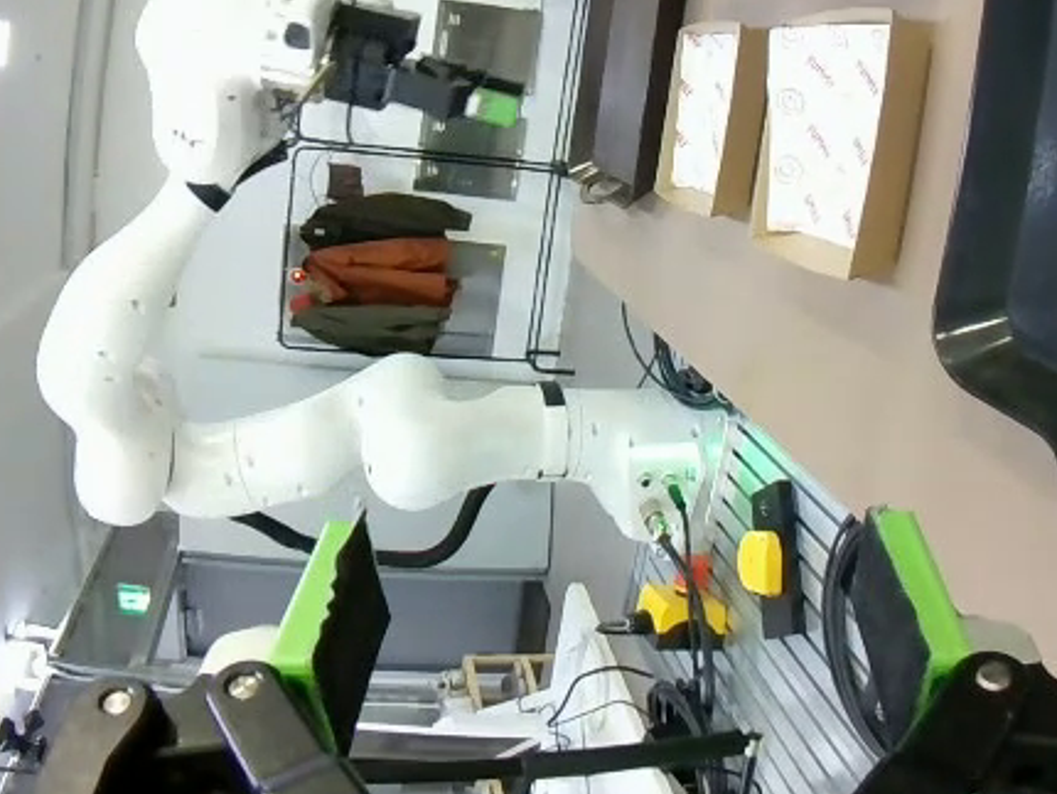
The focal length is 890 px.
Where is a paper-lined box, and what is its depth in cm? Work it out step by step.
Location: (719, 74)
Opposite edges: (701, 214), (728, 22)
Apparent span = sqrt((728 - 701)^2 + (214 - 22)^2) = 194 px
Real span ≈ 14.9 cm
Depth = focal length * real span / apparent span = 890 * 14.9 / 194 = 68.4 cm
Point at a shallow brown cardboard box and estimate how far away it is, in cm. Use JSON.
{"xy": [871, 259], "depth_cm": 46.6}
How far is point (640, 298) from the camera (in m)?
0.871
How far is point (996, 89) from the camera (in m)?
0.354
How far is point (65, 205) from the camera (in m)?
3.706
